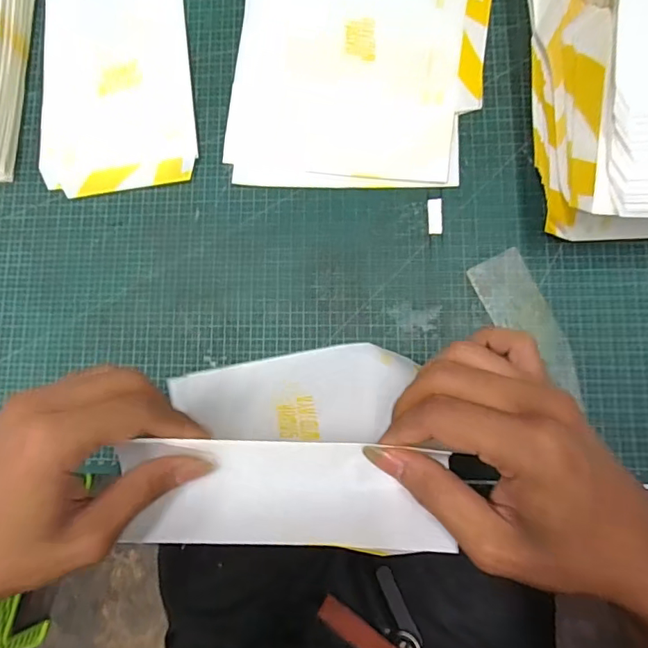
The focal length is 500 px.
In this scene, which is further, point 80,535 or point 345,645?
point 345,645

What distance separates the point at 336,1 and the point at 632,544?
42.9cm

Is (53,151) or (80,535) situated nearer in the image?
(80,535)

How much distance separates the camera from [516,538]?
0.699 ft

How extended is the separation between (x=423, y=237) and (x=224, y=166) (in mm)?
166

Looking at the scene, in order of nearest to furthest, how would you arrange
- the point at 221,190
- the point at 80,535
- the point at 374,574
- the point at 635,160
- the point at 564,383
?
the point at 80,535 → the point at 635,160 → the point at 564,383 → the point at 221,190 → the point at 374,574

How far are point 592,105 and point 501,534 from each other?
25.5 centimetres

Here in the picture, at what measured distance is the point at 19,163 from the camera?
0.406 meters

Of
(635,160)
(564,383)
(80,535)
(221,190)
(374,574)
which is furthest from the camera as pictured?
(374,574)

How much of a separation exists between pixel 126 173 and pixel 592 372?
0.382 metres

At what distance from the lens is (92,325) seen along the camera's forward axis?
0.383 metres

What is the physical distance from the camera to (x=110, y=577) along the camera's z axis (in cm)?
100.3

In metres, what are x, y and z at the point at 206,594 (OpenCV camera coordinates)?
(-0.106, 0.243, 0.446)

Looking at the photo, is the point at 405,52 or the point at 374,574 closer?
the point at 405,52

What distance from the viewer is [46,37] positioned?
1.383ft

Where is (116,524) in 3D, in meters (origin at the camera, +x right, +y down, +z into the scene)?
(-0.096, 0.092, 0.228)

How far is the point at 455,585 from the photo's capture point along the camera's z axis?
0.422 metres

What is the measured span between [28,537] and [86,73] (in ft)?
1.221

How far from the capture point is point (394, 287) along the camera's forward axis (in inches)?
14.88

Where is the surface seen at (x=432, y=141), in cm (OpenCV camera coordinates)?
(8.3, -14.1, 39.3)

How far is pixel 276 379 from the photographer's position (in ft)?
1.078

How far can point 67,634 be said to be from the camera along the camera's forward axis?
1002 mm

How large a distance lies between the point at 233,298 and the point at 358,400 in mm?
134
